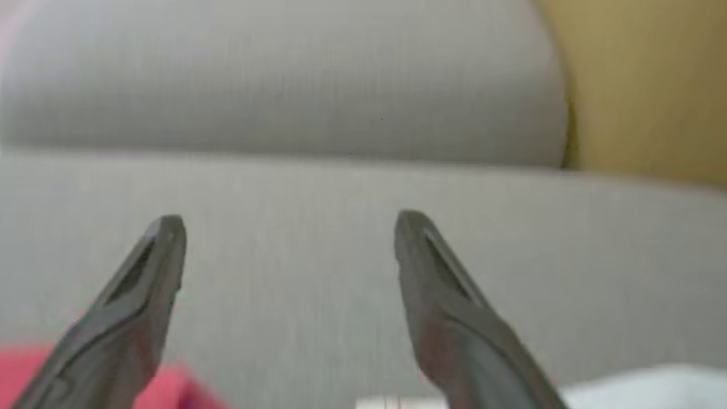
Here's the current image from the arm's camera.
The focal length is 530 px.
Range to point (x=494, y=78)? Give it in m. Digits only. 0.483
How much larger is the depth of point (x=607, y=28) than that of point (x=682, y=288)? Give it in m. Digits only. 0.184
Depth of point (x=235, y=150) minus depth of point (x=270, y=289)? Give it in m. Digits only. 0.202
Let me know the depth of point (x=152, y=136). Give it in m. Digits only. 0.458
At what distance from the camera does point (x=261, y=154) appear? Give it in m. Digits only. 0.470
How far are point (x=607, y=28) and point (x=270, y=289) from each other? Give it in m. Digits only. 0.390
